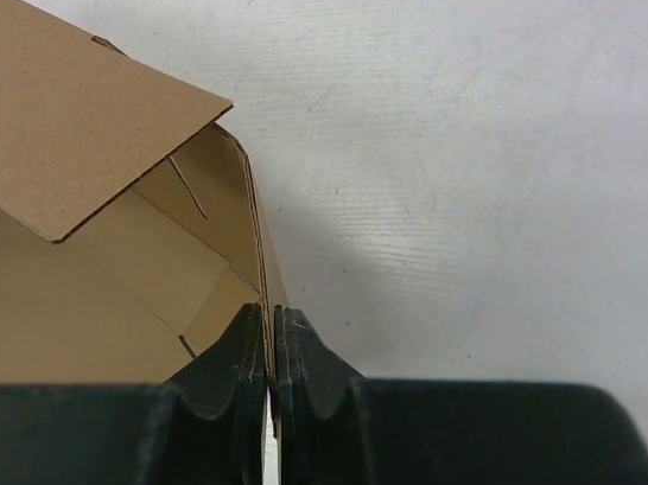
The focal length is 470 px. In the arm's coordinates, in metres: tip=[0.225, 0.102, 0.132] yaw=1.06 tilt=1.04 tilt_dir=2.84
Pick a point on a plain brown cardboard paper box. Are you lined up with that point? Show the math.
Plain brown cardboard paper box: pixel (43, 128)
Going straight down, the gripper lands at: (343, 294)
Gap right in the image ≈ -0.036 m
Gap up in the image ≈ 0.037 m
Image right, in the arm's axes = (cos(yaw), sin(yaw)) = (cos(1.06), sin(1.06)) = (0.489, 0.872)
Image up, in the arm's axes = (-sin(yaw), cos(yaw)) = (-0.872, 0.489)
Move = gap right · image right + gap up · image up = -0.036 · (0.489, 0.872) + 0.037 · (-0.872, 0.489) = (-0.050, -0.013) m
Target = tip + move = (0.225, 0.102) + (-0.050, -0.013) = (0.175, 0.089) m
Distance to move = √((-0.050)² + (-0.013)²) = 0.052 m
Lined up (within 0.02 m)? 0.052 ≥ 0.02, so no
